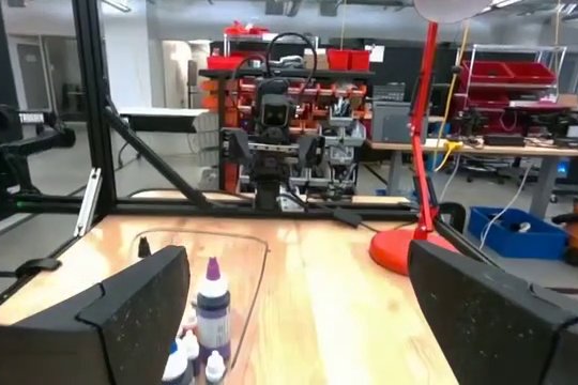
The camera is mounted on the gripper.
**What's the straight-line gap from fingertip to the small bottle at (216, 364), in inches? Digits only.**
10.3

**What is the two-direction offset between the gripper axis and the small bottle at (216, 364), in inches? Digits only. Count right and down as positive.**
-2.3, 8.1

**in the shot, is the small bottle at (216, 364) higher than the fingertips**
no

